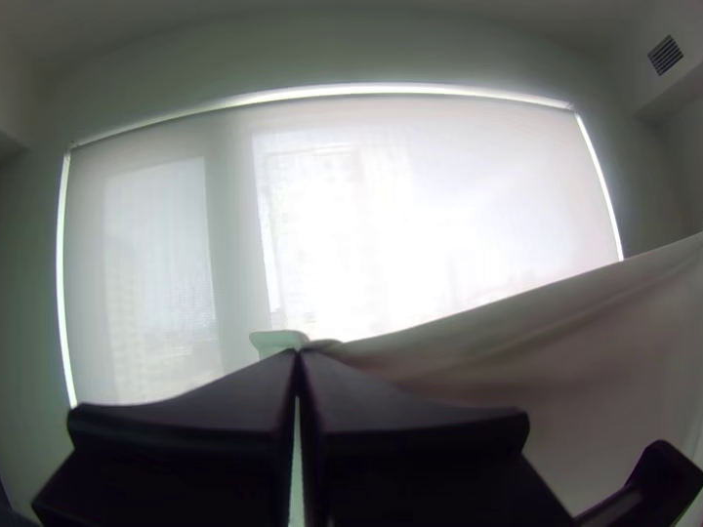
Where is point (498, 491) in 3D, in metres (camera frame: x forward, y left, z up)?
(0.037, -0.023, -0.032)

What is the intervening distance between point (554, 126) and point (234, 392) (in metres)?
1.34

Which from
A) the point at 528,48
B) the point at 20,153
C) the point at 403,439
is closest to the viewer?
the point at 403,439

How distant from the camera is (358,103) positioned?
0.90 m

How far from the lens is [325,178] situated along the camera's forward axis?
33.59 inches

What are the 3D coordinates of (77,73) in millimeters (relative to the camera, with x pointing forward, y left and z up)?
(780, 965, 727)

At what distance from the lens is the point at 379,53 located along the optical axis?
0.93 meters

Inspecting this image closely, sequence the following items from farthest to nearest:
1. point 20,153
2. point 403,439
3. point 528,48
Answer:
point 528,48 > point 20,153 > point 403,439

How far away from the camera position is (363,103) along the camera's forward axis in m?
0.90

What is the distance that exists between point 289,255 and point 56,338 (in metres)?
0.74

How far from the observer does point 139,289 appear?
74.4cm

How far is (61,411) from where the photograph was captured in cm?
65.0

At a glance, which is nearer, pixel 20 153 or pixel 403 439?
pixel 403 439

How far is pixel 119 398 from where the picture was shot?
69.1 centimetres

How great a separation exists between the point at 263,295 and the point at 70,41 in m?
1.16

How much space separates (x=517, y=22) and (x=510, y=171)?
2.467 ft

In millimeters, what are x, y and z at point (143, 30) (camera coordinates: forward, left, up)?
(789, 674, 826)

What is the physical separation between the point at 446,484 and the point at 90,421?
5.1 centimetres

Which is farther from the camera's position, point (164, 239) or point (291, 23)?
point (291, 23)

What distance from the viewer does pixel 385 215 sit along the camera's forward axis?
2.823 feet

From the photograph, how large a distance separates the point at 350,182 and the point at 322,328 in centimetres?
37.9

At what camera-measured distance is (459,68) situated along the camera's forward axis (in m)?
0.97

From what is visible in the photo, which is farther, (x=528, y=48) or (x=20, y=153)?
(x=528, y=48)
